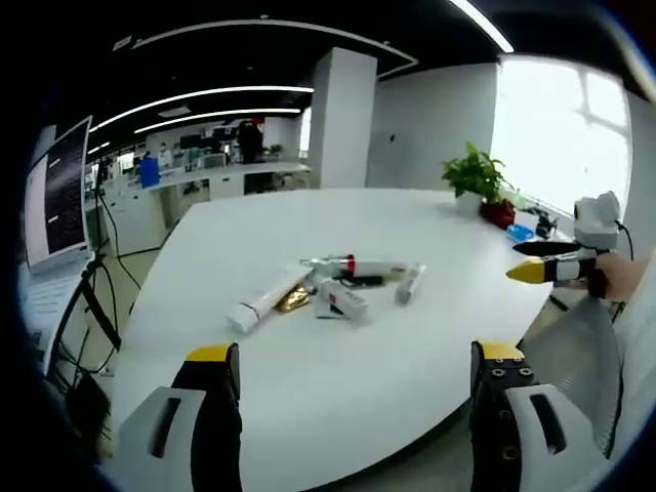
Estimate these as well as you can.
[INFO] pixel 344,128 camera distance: 2.58 m.
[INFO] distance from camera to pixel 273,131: 4.66 m.
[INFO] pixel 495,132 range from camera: 1.74 m.
